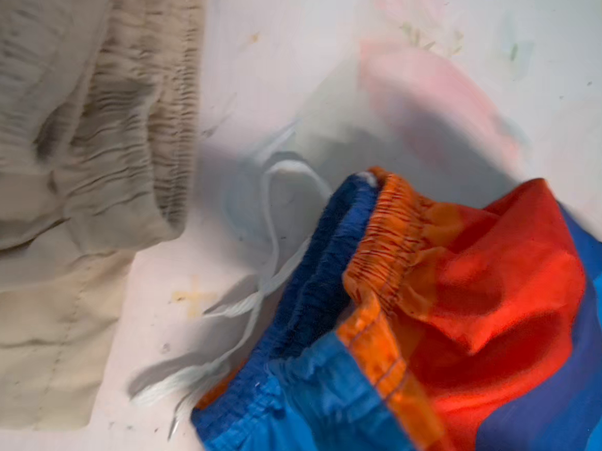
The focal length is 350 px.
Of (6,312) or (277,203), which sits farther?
(277,203)

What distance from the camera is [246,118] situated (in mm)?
209

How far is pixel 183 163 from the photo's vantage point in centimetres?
17.0

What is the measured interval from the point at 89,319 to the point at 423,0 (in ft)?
0.966

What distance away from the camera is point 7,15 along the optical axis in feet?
0.395

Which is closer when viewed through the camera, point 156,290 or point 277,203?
point 156,290

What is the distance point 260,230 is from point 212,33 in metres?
0.104

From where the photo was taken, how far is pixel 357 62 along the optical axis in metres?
0.249

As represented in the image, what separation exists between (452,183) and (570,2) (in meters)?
0.215

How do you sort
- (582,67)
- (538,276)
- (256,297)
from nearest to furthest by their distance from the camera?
(538,276)
(256,297)
(582,67)

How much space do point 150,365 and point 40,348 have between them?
51mm

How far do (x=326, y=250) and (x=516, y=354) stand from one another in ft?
0.327

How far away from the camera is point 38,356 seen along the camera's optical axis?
14.1 cm

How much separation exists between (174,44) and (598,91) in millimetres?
407

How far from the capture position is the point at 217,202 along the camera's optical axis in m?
0.196

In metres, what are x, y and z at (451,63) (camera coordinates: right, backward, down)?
(0.111, -0.291, -0.111)

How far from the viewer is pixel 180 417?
0.176 m

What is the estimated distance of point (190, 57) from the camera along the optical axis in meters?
0.184

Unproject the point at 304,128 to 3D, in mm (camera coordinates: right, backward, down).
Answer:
(1, -227, -54)

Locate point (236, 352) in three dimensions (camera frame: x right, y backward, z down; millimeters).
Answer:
(-39, -194, 70)

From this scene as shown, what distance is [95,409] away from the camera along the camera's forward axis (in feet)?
0.517

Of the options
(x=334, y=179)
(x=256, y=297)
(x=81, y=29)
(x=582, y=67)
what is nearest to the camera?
(x=81, y=29)

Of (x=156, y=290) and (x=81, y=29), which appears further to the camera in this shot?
(x=156, y=290)
